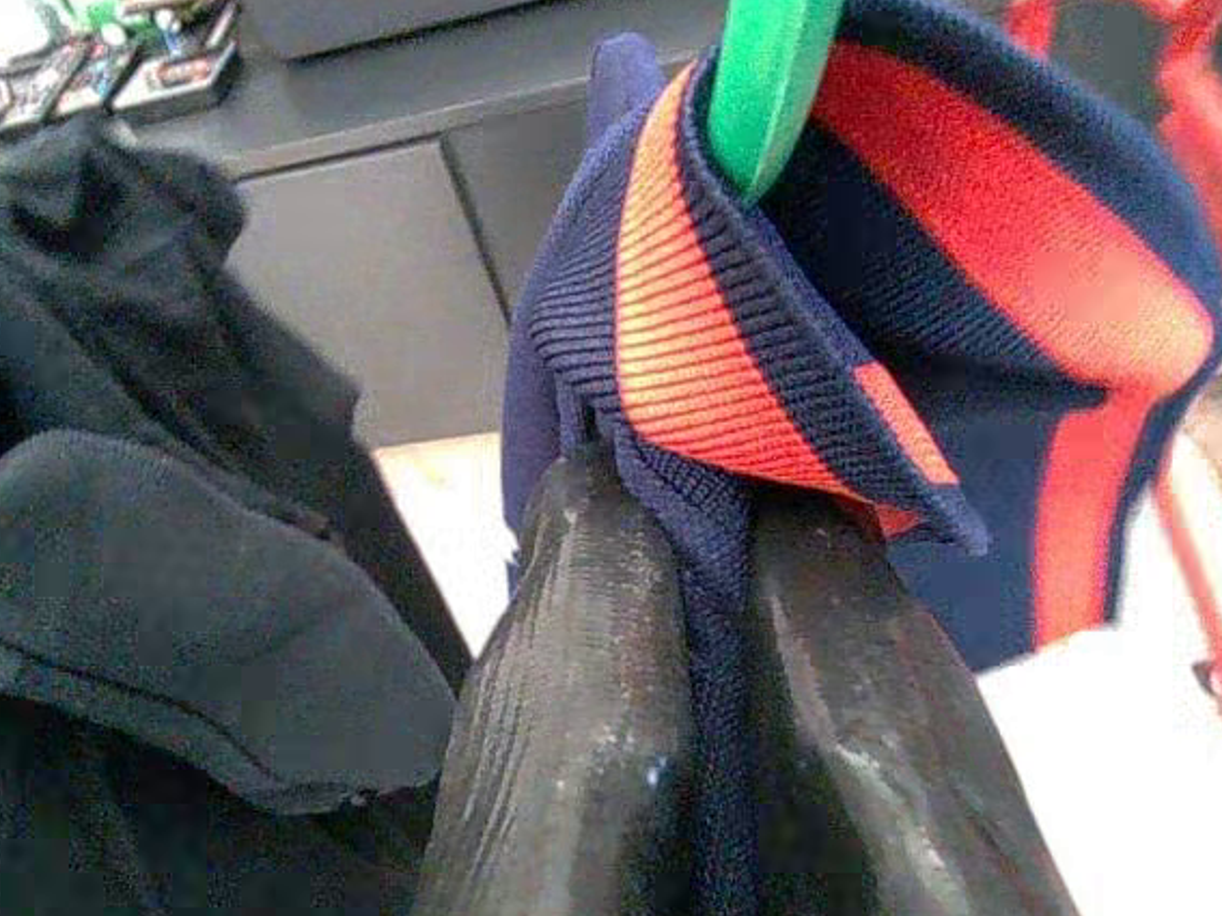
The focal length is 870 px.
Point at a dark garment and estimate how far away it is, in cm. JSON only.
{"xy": [957, 332], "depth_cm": 7.5}
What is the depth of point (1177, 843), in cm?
72.0
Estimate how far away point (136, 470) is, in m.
0.168
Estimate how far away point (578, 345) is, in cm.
7.3
